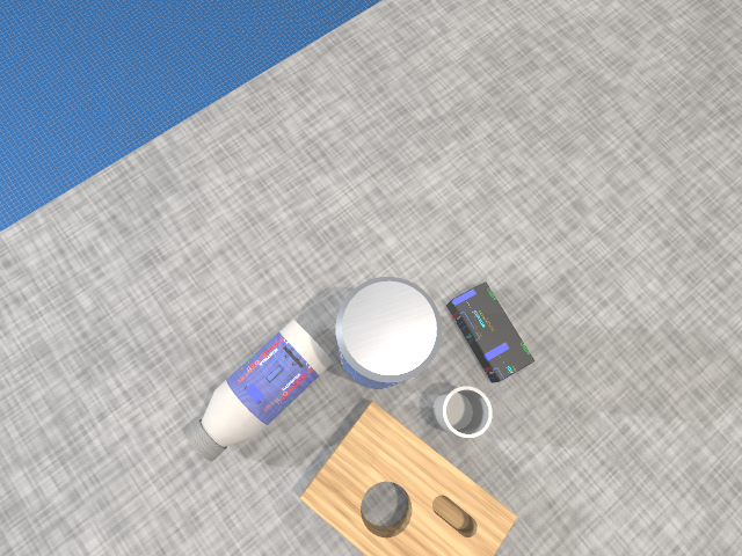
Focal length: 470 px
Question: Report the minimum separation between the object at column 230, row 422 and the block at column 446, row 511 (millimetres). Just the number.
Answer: 43

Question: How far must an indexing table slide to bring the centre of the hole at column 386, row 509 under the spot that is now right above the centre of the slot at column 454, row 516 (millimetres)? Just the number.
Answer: 50

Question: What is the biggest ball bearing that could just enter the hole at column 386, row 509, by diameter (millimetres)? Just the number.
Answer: 38

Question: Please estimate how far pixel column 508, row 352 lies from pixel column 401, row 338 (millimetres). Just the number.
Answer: 139

